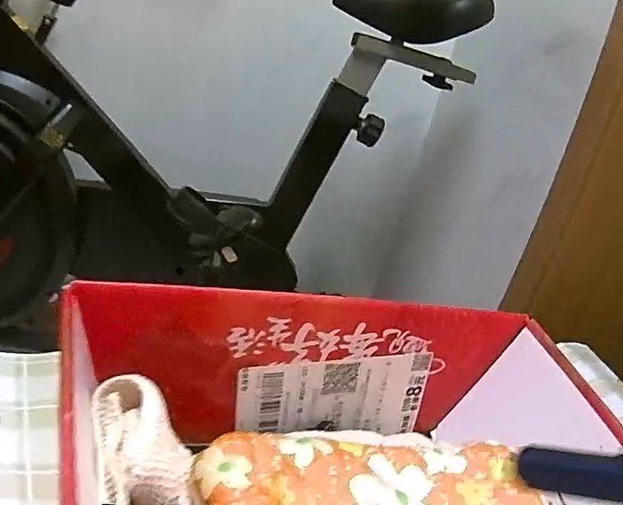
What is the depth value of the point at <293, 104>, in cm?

126.5 cm.

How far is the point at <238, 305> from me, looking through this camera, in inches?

13.6 in.

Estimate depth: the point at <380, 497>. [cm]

29.4 cm.

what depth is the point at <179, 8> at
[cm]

115.0 cm.

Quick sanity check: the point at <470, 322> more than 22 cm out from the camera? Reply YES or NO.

YES.

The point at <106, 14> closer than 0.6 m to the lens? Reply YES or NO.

NO.

